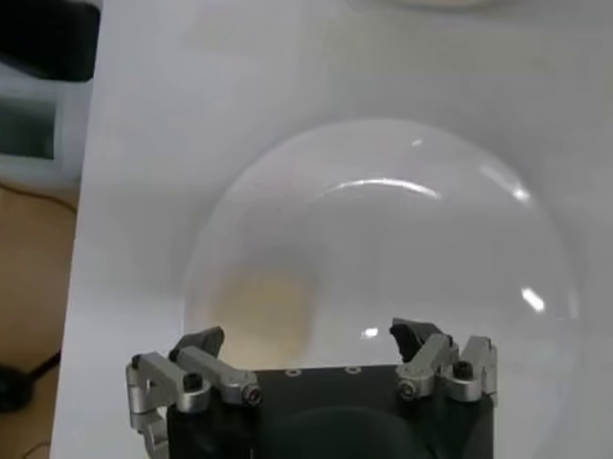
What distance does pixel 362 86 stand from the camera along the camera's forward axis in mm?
362

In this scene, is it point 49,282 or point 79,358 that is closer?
point 79,358

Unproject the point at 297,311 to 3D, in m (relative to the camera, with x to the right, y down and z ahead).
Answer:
(-0.008, 0.068, 0.342)

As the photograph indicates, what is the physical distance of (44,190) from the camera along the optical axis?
2.906 feet

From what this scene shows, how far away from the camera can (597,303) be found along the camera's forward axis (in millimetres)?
363

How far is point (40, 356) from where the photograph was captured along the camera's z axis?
994 mm

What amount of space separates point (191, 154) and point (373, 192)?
6.21 inches

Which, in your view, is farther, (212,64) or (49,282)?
(49,282)

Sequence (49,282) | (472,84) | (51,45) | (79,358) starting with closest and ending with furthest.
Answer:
(79,358) < (472,84) < (51,45) < (49,282)

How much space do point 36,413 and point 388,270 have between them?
1.104 m

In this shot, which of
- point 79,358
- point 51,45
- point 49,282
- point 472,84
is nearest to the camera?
point 79,358

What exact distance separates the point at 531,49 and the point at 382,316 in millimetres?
270

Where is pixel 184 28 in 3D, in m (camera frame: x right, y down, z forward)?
(-0.106, -0.175, 0.353)

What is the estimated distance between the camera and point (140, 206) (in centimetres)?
34.2

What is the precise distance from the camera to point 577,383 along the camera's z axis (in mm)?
357

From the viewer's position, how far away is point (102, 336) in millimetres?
333

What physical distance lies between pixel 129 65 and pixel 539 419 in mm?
460

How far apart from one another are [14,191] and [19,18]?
1.560 ft

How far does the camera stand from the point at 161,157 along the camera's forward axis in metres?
0.345

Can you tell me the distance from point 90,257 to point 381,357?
0.258 meters

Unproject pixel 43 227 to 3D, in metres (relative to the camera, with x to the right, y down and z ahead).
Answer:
(-0.671, -0.005, 1.010)

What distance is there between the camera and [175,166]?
13.61 inches
